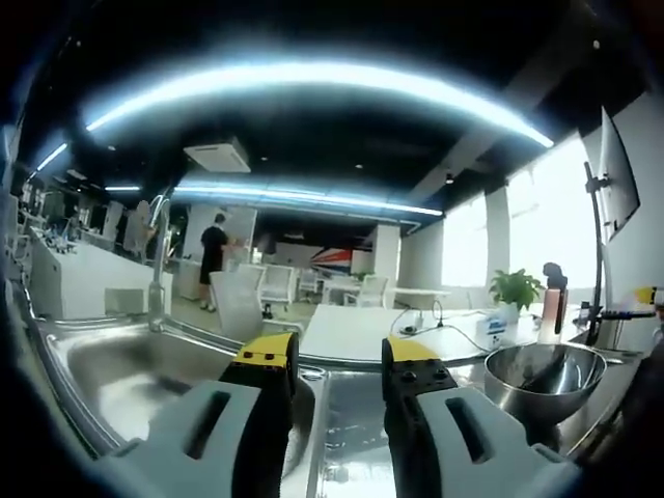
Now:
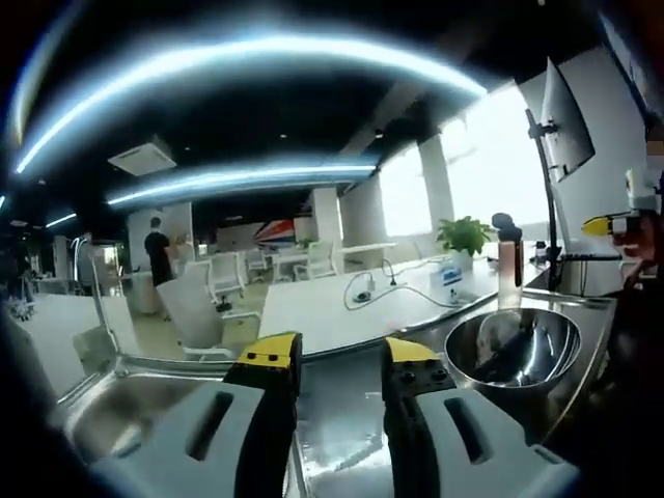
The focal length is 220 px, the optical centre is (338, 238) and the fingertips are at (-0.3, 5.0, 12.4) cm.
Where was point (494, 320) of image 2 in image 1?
[530, 349]
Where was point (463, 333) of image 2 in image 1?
[499, 360]
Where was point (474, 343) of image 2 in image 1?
[509, 369]
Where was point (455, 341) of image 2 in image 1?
[491, 367]
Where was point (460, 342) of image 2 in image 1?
[495, 368]
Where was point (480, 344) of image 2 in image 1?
[515, 368]
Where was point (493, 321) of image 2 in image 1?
[529, 350]
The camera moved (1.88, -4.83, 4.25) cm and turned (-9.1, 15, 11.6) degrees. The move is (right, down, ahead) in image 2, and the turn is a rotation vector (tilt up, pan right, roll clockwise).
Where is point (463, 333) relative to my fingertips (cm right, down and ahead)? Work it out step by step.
In image 1: (499, 360)
Lens distortion: too large to triangulate
Depth by eye ≈ 26.8 cm
Right of the camera ≈ 18.6 cm
Down from the camera ≈ 14.2 cm
From the fingertips = (right, down, depth) - fingertips = (18.6, 14.2, 26.8) - (-0.3, 5.0, 12.4) = (18.9, 9.2, 14.4) cm
Would closing now pinch that exact spot? no
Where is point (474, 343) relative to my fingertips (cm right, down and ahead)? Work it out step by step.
In image 1: (509, 369)
Lens distortion: too large to triangulate
Depth by eye ≈ 25.2 cm
Right of the camera ≈ 20.1 cm
Down from the camera ≈ 15.6 cm
From the fingertips = (right, down, depth) - fingertips = (20.1, 15.6, 25.2) - (-0.3, 5.0, 12.4) = (20.4, 10.6, 12.8) cm
Would closing now pinch that exact spot? no
